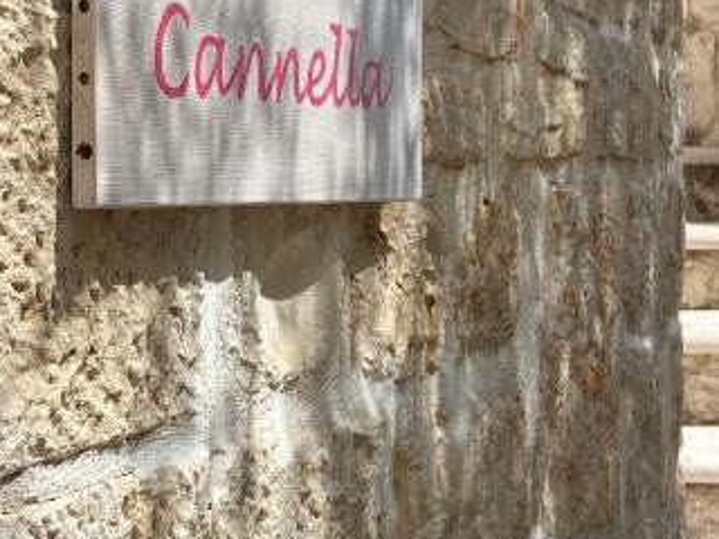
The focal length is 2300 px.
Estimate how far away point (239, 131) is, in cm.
139.3
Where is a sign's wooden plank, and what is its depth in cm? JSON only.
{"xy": [234, 68], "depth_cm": 138.5}
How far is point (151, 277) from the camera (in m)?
1.355
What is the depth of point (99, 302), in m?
1.300
